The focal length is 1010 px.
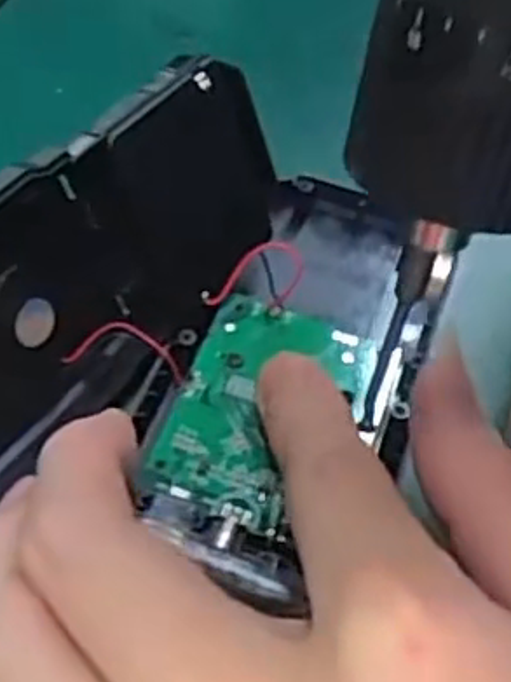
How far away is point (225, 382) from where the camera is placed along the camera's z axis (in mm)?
228

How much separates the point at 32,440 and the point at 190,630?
0.256 ft

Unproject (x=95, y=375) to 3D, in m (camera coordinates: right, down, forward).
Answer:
(-0.036, 0.008, 0.228)

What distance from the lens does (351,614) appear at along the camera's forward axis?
0.471ft

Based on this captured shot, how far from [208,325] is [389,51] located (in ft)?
0.36

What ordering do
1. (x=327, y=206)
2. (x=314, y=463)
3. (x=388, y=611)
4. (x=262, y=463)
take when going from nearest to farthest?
1. (x=388, y=611)
2. (x=314, y=463)
3. (x=262, y=463)
4. (x=327, y=206)

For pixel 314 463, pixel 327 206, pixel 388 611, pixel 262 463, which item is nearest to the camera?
pixel 388 611

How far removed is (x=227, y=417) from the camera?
223 millimetres

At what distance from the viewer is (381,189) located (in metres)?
0.15

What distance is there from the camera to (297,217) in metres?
0.27

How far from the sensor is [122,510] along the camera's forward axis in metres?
0.17

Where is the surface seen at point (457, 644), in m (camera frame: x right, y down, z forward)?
(0.026, 0.039, 0.138)

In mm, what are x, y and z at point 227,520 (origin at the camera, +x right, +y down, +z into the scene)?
(-6, 36, 208)

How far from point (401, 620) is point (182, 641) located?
3.6cm

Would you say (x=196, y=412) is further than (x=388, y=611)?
Yes

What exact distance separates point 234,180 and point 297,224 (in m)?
0.04

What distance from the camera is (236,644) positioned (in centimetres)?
15.4

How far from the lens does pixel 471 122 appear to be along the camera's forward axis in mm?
138

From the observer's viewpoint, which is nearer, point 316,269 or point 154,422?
point 154,422

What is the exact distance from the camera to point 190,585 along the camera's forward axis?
6.44 inches

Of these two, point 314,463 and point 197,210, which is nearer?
point 314,463

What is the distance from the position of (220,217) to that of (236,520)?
0.07 metres
